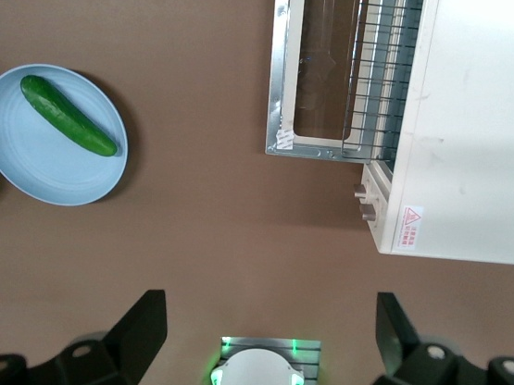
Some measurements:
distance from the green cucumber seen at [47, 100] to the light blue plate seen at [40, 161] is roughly 12.3 centimeters
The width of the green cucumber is 4.2 centimeters.
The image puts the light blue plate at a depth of 58.5 centimeters.
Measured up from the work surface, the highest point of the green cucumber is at 4.3 centimeters.
